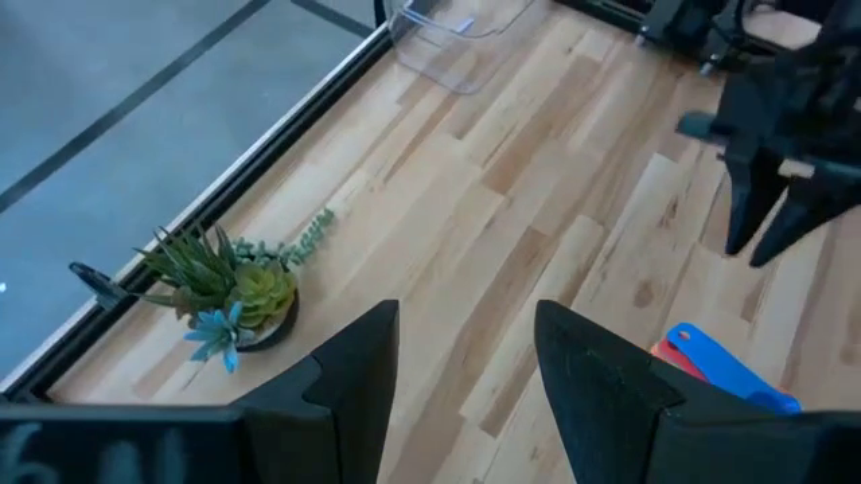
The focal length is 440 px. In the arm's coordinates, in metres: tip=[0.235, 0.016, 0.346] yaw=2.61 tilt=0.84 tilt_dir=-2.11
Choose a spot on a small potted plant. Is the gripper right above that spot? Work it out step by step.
Small potted plant: at (229, 277)
Going straight down, the gripper lands at: (442, 438)
Error right in the picture ~ -0.201 m
Error up in the picture ~ 0.131 m
Picture right, in the arm's axes = (cos(yaw), sin(yaw)) = (cos(2.61), sin(2.61)) = (-0.862, 0.507)
Picture up, in the arm's axes = (-sin(yaw), cos(yaw)) = (-0.507, -0.862)
Move = error right * picture right + error up * picture up = -0.201 * (-0.862, 0.507) + 0.131 * (-0.507, -0.862) = (0.107, -0.215) m
Target = tip + move = (0.235, 0.016) + (0.107, -0.215) = (0.342, -0.199) m
Distance to move = sqrt(0.107**2 + (-0.215)**2) = 0.240 m
Lined up (within 0.02 m)? 0.240 >= 0.02, so no
